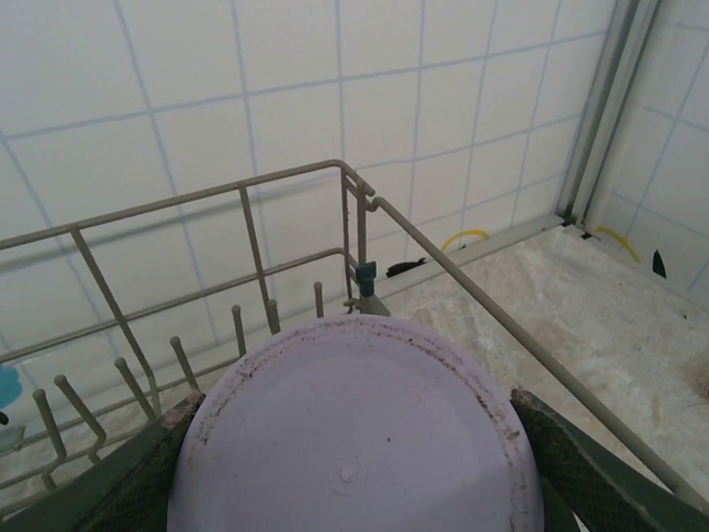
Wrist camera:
Operator: Tell me how far into the scene pixel [44, 24] sits, measured from the camera. Reply in plain English.
Robot: The range from the camera to pixel [44, 24] is 22.5 centimeters.
Operator: Of pixel [613, 421] and pixel [145, 338], which is a longer way from the camera? Reply in plain English.
Robot: Of the pair pixel [613, 421] and pixel [145, 338], the one farther out is pixel [145, 338].
Operator: What's the straight distance from pixel [233, 443] over to pixel [44, 24]? Reply in plain English.
Robot: As the crow flies, pixel [233, 443] to pixel [44, 24] is 25.8 centimeters.
